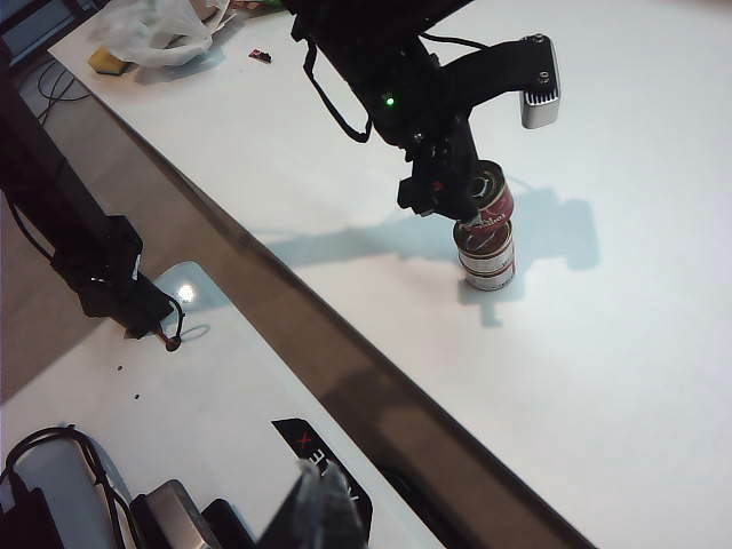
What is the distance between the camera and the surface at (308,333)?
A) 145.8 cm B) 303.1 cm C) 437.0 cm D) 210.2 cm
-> A)
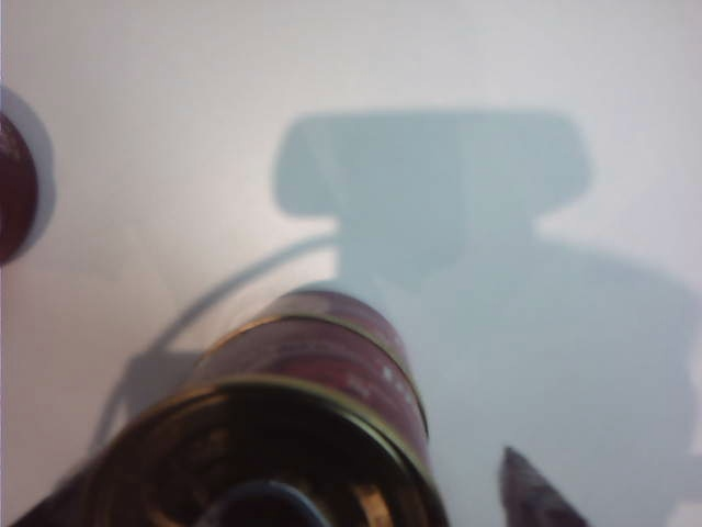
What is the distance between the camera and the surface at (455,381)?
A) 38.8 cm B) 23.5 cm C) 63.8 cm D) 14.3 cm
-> D)
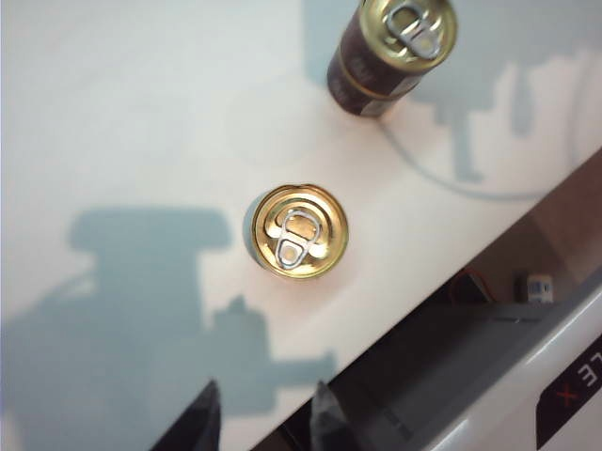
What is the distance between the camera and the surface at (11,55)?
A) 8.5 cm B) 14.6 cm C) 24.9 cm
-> C)
